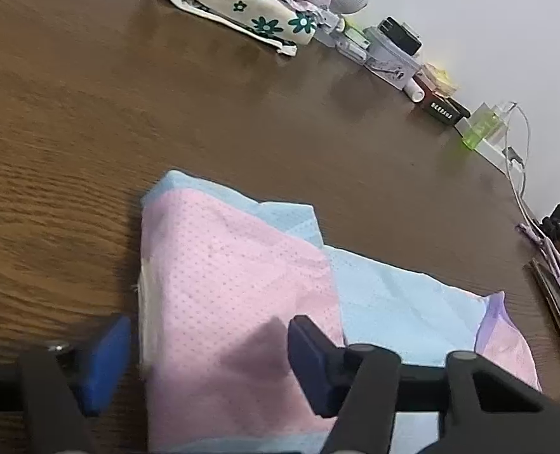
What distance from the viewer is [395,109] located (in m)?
0.685

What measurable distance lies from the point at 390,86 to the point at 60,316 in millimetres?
751

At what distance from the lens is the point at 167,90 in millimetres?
310

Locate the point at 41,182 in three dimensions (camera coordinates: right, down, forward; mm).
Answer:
(-104, -19, 187)

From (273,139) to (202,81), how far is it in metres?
0.072

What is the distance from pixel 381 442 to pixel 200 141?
24.7 centimetres

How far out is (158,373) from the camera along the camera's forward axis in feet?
0.478

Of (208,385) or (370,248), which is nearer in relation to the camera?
(208,385)

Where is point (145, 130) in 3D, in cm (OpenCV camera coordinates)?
(-7.7, -5.6, 26.2)

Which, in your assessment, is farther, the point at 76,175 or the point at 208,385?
the point at 76,175

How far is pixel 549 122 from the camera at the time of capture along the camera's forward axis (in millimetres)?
1141

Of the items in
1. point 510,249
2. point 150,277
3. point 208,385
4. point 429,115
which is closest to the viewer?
point 208,385

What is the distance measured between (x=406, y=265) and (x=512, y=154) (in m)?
0.780

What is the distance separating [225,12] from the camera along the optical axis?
1.528 feet

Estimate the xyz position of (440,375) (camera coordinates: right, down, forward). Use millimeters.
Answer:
(37, 33, 99)

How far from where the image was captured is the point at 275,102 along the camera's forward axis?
40.6cm

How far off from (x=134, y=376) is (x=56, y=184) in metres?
0.094

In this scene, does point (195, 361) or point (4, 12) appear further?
point (4, 12)

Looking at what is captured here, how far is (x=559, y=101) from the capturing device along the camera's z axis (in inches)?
43.06

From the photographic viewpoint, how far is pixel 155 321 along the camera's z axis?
15.7 cm

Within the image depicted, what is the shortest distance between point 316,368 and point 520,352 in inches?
13.38

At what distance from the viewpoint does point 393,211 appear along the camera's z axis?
406 mm

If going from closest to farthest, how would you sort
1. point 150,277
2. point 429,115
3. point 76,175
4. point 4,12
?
point 150,277, point 76,175, point 4,12, point 429,115
